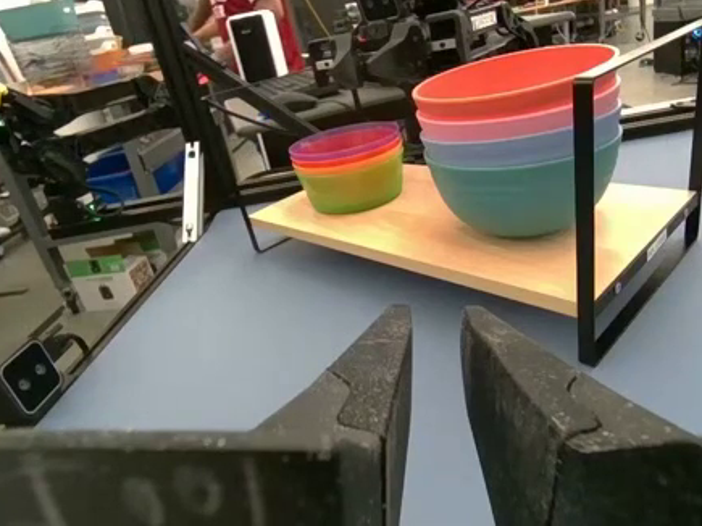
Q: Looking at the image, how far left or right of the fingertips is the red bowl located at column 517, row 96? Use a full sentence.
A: To be in line with the red bowl located at column 517, row 96, the fingertips should slide 6.8 cm right.
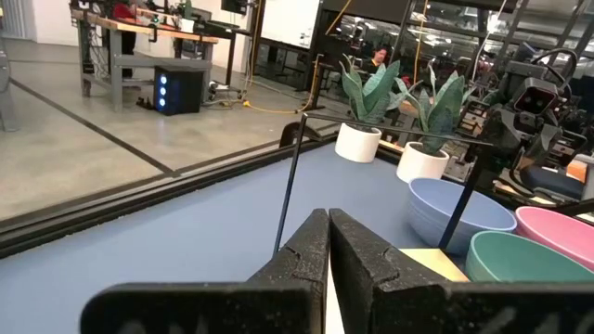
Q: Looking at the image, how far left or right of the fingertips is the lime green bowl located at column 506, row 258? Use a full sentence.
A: To be in line with the lime green bowl located at column 506, row 258, the fingertips should slide 23.9 cm right.
